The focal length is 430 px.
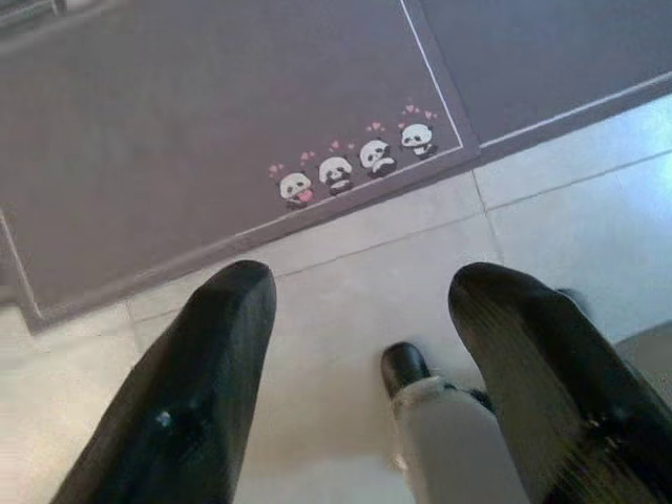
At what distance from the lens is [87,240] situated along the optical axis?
64.2cm

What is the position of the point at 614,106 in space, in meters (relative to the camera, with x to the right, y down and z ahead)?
(0.408, -0.211, 0.622)

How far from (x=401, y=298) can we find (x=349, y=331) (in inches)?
3.60

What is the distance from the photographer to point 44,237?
0.64m

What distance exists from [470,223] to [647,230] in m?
0.26

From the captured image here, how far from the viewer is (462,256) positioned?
2.054ft

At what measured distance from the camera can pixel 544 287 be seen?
80 mm

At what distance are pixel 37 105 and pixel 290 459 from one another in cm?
65.7

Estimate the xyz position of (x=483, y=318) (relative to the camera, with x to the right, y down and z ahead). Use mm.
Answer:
(30, 14, 86)

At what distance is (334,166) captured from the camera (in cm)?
62.6

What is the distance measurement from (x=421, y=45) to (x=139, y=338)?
2.000ft

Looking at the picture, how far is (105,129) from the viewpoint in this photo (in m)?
0.64

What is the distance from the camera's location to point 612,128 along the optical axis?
623 mm

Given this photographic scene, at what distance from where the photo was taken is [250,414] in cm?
8.2

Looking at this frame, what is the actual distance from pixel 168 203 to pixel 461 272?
609 millimetres

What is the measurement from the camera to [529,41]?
62.4 cm

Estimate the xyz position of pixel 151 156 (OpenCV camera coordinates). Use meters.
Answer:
(-0.280, -0.139, 0.636)

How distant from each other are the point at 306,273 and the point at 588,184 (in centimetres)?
43.7
